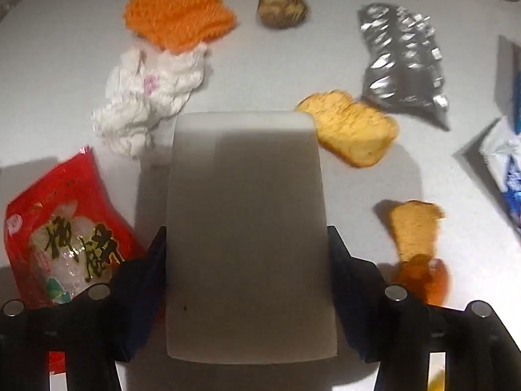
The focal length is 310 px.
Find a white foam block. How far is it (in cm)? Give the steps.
Location: (247, 226)
Opposite edges: (168, 240), (327, 236)
Size in pixels = sqrt((327 - 168)^2 + (240 - 236)^2) = 159 px
Physical size: about 5.9 cm
Depth = focal length * physical size / size in pixels = 310 * 5.9 / 159 = 11.5 cm
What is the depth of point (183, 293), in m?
0.10
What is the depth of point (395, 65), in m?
0.17
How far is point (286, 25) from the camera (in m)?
0.21
